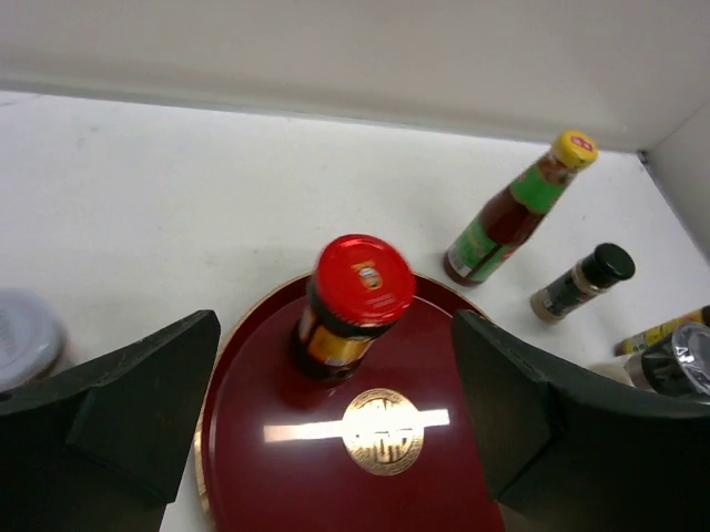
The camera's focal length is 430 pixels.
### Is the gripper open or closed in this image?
It is open.

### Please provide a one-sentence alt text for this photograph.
A robot gripper is positioned over a round dark red tray holding a red-lidded jar, with several bottles nearby on a white surface.

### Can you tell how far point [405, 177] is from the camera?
0.534 m

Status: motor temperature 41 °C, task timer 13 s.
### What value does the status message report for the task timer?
The task timer is reported as 13 s.

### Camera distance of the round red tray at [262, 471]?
0.325 m

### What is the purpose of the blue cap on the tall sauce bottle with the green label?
The cap is yellow, not blue.

